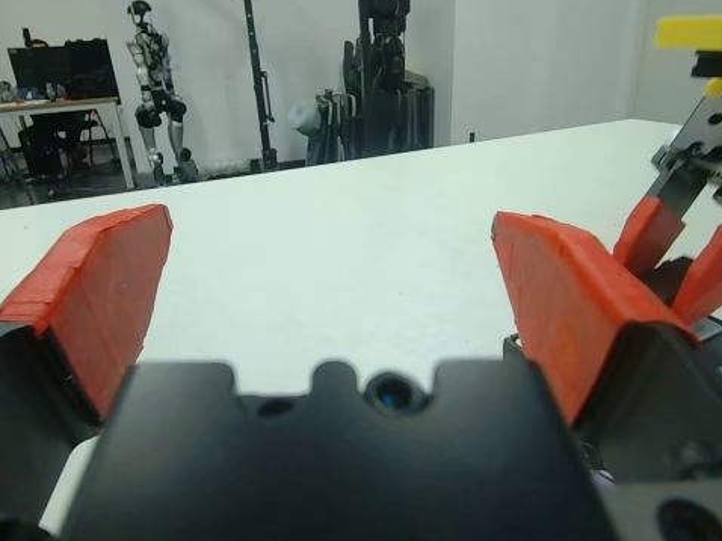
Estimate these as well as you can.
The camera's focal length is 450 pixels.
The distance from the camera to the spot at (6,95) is 281.3 centimetres.
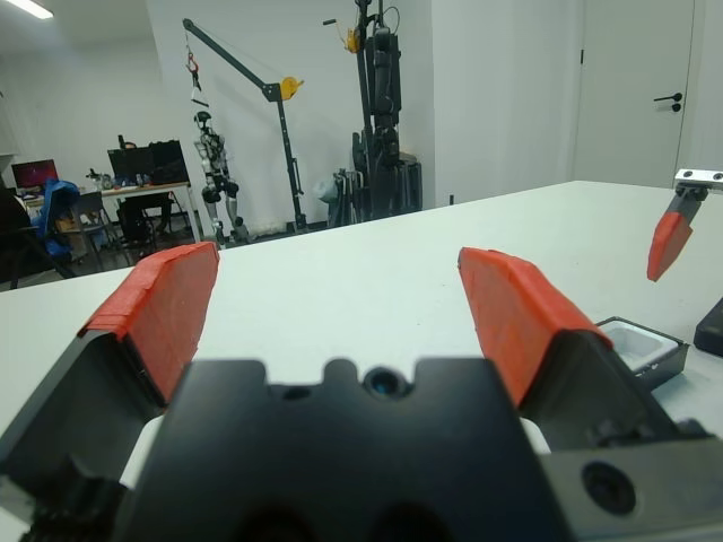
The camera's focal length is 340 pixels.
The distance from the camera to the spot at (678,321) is 27.8 centimetres.
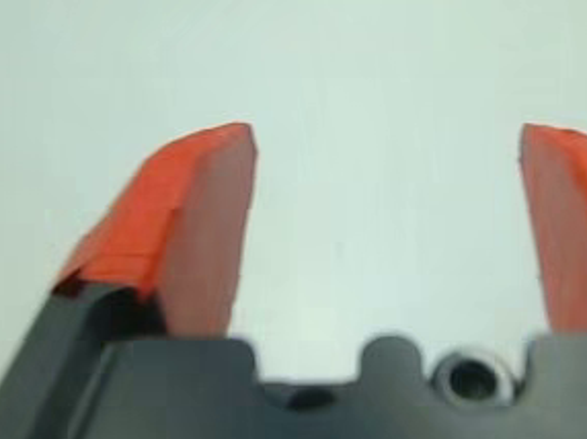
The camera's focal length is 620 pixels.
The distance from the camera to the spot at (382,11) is 38.2 centimetres.
